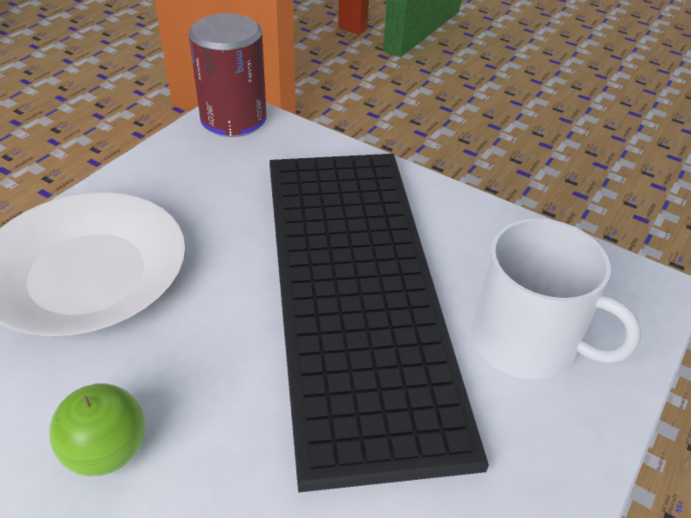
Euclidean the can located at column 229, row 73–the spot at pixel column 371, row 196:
0.194 m
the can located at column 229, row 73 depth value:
0.692 m
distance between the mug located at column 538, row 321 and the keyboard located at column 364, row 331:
0.135 m
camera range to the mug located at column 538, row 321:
0.486 m
